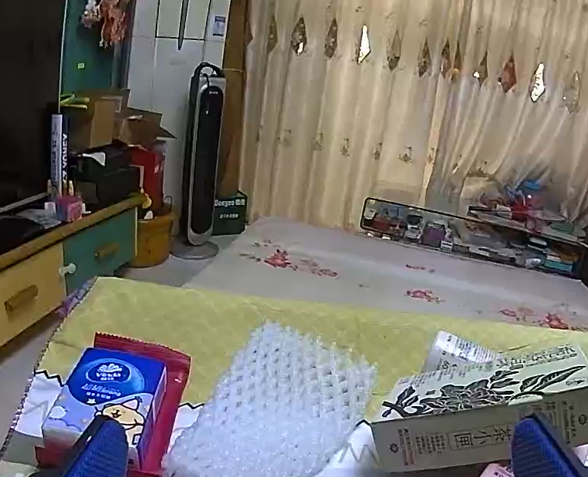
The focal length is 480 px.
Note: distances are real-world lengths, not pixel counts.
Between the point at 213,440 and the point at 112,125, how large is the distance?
203.2 centimetres

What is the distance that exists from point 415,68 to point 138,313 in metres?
2.70

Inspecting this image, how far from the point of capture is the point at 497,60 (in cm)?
251.5

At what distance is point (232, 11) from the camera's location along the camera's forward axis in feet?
8.44

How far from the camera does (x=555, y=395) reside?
17.7 cm

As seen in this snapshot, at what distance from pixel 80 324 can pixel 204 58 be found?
7.813 feet

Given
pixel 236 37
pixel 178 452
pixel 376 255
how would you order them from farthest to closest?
1. pixel 236 37
2. pixel 376 255
3. pixel 178 452

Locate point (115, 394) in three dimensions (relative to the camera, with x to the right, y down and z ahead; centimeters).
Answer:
(-9.4, 7.9, 22.5)

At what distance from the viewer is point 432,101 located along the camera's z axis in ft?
8.93

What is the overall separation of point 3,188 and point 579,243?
2830 mm

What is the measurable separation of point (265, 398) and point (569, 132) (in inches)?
114.33

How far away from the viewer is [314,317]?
364 millimetres

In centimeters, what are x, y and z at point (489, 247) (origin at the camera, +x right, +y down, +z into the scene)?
(105.6, 3.3, 241.3)

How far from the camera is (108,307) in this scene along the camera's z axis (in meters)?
0.35

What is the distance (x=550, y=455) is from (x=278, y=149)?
2895mm

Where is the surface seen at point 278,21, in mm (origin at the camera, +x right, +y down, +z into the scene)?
(-106, -1336, 2696)

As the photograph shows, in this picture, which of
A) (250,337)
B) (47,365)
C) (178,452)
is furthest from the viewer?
(250,337)

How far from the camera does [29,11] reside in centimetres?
147.1

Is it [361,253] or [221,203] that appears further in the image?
[221,203]

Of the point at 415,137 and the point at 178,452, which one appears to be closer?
the point at 178,452

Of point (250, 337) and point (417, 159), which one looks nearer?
point (250, 337)

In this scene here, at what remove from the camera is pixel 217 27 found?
7.906ft

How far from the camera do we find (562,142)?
253.5cm
